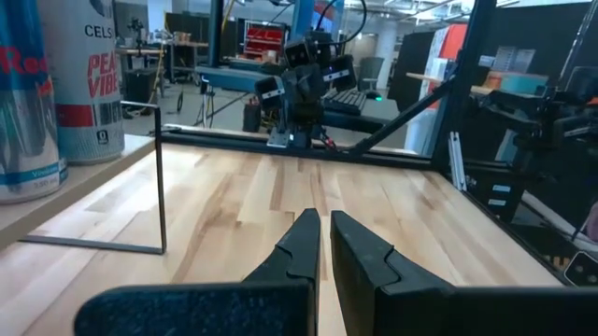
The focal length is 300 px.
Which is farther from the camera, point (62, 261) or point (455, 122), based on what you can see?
point (455, 122)

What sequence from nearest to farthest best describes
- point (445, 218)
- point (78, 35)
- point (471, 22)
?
point (78, 35) → point (445, 218) → point (471, 22)

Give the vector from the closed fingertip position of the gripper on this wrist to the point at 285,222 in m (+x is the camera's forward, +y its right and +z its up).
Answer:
(0.360, -0.035, -0.061)

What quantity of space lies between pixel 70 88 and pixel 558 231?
3221 millimetres

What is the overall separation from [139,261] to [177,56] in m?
5.460

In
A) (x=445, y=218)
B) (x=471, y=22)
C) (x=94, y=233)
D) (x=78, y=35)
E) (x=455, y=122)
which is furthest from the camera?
(x=455, y=122)

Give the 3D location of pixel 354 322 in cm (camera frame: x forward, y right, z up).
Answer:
(7.6, 1.3, -3.8)

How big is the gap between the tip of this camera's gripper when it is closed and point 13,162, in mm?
184

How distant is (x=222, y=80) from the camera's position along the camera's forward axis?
1.141m

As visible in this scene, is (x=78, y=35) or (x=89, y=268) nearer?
(x=78, y=35)

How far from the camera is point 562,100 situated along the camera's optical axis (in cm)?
69.2

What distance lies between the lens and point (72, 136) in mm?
223

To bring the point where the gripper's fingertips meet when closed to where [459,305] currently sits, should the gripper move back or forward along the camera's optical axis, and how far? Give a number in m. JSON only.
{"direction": "back", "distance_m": 0.074}

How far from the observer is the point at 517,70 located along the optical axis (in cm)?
252.8

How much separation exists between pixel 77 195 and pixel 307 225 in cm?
19.7

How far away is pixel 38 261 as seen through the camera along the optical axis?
1.092ft

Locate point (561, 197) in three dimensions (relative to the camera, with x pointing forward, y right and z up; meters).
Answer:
(2.539, 2.200, -0.224)

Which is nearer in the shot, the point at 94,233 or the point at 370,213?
the point at 94,233

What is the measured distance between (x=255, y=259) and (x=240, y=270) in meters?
0.027

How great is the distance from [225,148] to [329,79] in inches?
13.13

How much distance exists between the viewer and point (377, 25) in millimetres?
3728

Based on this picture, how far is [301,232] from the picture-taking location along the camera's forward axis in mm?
85

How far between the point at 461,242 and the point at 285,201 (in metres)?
0.293

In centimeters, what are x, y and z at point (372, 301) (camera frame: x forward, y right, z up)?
(6.2, 1.5, -2.7)

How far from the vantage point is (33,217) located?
0.571ft

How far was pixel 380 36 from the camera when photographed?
3.754m

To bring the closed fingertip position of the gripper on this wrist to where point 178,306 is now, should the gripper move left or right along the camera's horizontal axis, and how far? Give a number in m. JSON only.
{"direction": "left", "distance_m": 0.025}
